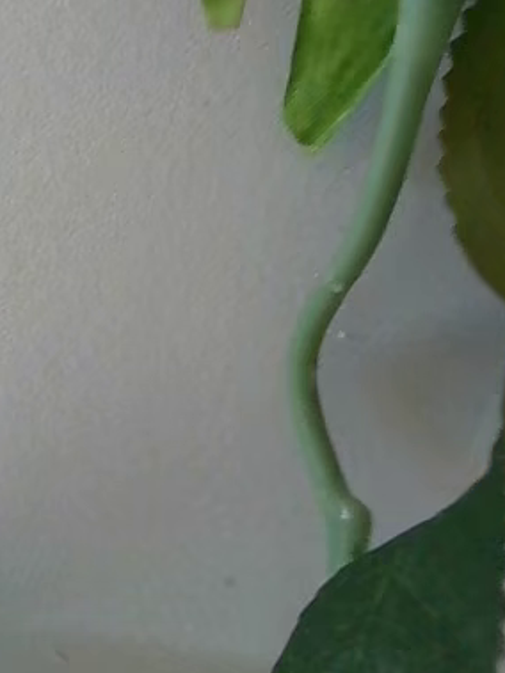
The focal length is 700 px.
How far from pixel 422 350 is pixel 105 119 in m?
0.059

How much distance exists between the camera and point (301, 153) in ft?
0.329

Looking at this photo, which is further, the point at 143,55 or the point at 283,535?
the point at 283,535

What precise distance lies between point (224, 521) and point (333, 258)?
0.045 meters

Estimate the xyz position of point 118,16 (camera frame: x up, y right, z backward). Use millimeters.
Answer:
(44, -18, -92)

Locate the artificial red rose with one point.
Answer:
(390, 114)

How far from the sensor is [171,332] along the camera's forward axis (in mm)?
104

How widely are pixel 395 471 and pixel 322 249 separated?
0.038 meters

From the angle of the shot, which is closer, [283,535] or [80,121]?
[80,121]

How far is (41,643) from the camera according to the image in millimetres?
113

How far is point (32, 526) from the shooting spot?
0.352ft

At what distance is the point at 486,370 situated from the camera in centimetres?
11.3

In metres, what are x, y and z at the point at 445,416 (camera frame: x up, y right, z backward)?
(-0.013, 0.031, -0.114)

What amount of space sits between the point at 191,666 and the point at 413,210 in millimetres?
83

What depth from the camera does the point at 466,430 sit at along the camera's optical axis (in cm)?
11.5

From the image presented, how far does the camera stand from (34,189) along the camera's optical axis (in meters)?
0.096

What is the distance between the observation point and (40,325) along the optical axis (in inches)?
3.95
